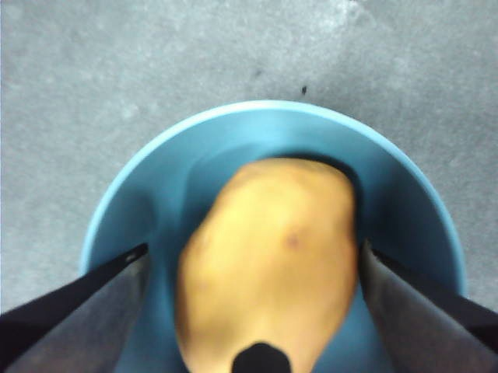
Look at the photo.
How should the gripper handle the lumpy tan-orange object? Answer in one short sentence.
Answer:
Grip it gently but firmly around its sides so it doesn't slip or get squashed.
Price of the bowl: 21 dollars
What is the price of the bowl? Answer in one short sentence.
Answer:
The bowl costs 21 dollars.
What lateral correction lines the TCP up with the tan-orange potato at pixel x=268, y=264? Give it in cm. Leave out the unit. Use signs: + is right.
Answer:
+0.4
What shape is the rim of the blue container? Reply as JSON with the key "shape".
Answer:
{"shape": "round"}
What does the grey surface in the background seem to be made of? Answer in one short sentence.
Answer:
It looks like stone or concrete.
